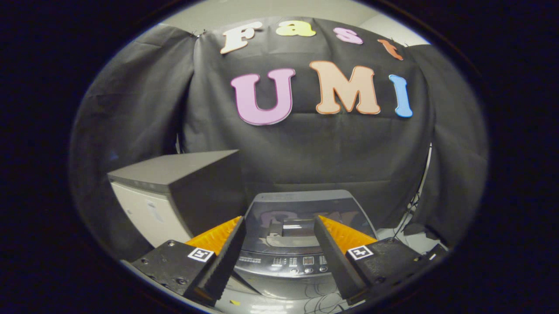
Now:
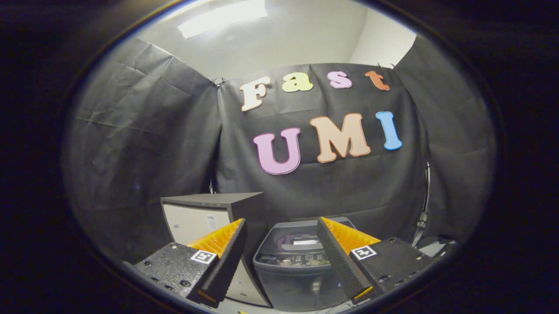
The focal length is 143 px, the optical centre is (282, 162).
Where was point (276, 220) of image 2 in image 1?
[256, 186]
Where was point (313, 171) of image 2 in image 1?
[307, 123]
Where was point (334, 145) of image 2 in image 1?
[338, 94]
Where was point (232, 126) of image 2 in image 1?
[207, 71]
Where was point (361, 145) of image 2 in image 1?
[371, 102]
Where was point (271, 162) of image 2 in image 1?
[253, 108]
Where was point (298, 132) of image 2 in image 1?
[293, 74]
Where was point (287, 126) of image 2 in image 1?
[278, 66]
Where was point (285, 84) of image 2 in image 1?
[280, 29]
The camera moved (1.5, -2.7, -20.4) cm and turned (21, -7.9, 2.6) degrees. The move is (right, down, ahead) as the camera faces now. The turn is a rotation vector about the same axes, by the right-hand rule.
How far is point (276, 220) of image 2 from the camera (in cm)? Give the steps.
In image 1: (256, 186)
Lens distortion: too large to triangulate
Depth ~ 81.9 cm
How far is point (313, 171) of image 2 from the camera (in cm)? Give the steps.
In image 1: (307, 123)
Lens distortion: too large to triangulate
Depth ~ 80.3 cm
